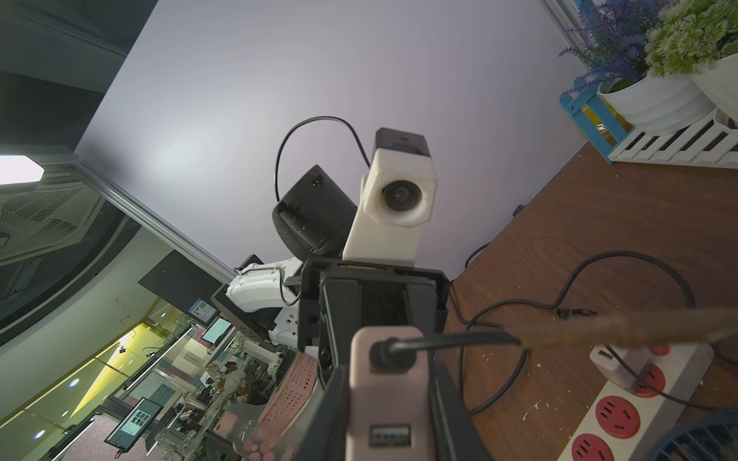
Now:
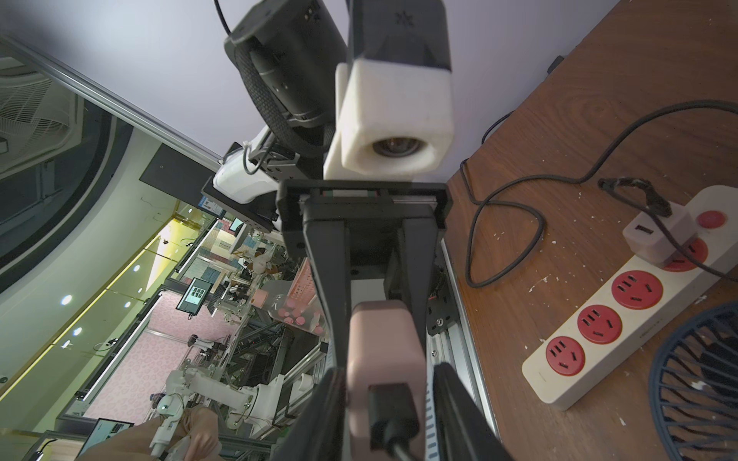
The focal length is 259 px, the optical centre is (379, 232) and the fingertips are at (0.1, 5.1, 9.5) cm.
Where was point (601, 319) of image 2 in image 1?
[593, 450]
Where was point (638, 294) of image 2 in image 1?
[620, 422]
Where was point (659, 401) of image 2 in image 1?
out of view
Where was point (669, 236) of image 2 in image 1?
[623, 363]
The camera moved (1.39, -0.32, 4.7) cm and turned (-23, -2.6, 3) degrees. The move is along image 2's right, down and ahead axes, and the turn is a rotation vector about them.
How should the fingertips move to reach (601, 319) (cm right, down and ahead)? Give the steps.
Same point in image 1: (593, 450)
Lens distortion: small, but non-square pixels can throw off triangulation
Depth by eye ≈ 24.8 cm
Right of the camera ≈ 21.2 cm
Down from the camera ≈ 7.8 cm
Offset = (right, down, depth) - fingertips = (21.2, 7.8, 24.8) - (0.1, 5.1, 9.5) = (21.1, 2.7, 15.3) cm
If I closed now, would that point be between the fingertips? no
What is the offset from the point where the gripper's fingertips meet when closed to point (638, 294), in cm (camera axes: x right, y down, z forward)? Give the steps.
Same point in image 1: (620, 422)
Lens distortion: small, but non-square pixels can throw off triangulation
Depth by eye ≈ 23.2 cm
Right of the camera ≈ 23.2 cm
Down from the camera ≈ 5.3 cm
Offset = (right, down, depth) - fingertips = (23.2, 5.3, 23.2) - (0.1, 5.1, 9.5) = (23.1, 0.2, 13.7) cm
If I closed now, would that point be between the fingertips? no
